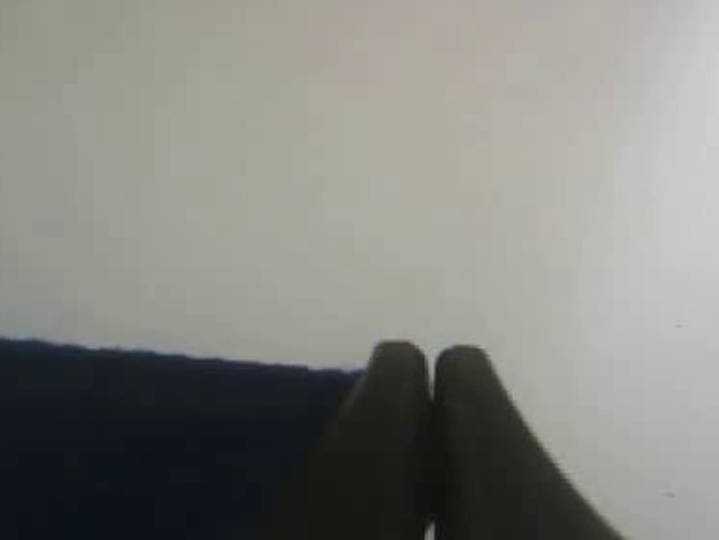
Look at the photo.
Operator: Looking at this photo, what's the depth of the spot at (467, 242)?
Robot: 53.3 cm
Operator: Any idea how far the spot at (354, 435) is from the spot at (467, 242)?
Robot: 44.5 cm
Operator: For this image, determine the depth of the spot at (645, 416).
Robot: 47.7 cm
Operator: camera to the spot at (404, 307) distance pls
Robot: 50.8 cm
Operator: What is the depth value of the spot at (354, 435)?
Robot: 9.4 cm
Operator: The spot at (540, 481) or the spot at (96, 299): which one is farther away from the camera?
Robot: the spot at (96, 299)
